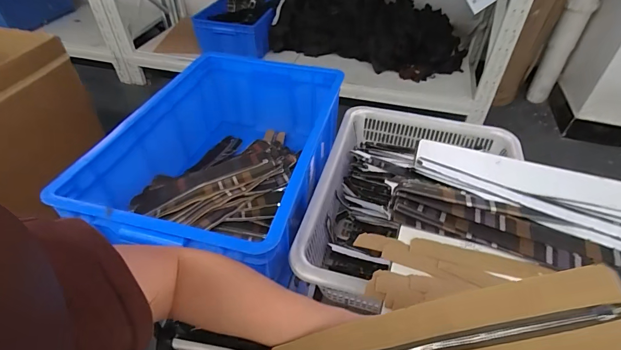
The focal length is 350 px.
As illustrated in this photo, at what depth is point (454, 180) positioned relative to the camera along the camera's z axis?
0.446 meters

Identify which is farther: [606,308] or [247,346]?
[247,346]

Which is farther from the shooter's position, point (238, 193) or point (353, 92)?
point (353, 92)

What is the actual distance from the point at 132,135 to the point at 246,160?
21.8 centimetres

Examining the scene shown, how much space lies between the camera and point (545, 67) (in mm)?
1964

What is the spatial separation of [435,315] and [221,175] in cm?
44.9

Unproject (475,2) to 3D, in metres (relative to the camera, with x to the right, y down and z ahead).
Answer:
(0.651, -0.677, 1.369)

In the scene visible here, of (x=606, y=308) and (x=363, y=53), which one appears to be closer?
(x=606, y=308)

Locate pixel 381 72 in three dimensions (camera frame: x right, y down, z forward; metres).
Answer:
(0.368, -0.534, 1.809)

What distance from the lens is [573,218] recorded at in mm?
387

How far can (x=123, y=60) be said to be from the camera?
2.021 metres

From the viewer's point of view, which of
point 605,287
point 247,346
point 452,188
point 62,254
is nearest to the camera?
point 62,254

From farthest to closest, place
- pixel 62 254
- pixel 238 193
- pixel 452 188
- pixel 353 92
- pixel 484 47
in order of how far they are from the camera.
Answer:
1. pixel 484 47
2. pixel 353 92
3. pixel 238 193
4. pixel 452 188
5. pixel 62 254

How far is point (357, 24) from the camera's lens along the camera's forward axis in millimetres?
1761

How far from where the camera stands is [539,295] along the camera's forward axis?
0.747 feet

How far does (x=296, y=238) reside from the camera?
20.88 inches

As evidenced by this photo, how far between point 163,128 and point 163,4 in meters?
1.978

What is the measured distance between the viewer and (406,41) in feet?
5.795

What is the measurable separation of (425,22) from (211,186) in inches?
62.90

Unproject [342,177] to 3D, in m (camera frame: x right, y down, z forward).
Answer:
(0.065, 0.006, 0.717)

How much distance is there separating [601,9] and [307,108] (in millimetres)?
1746

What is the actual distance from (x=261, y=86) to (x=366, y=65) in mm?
1098

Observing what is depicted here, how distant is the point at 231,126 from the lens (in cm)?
97.3
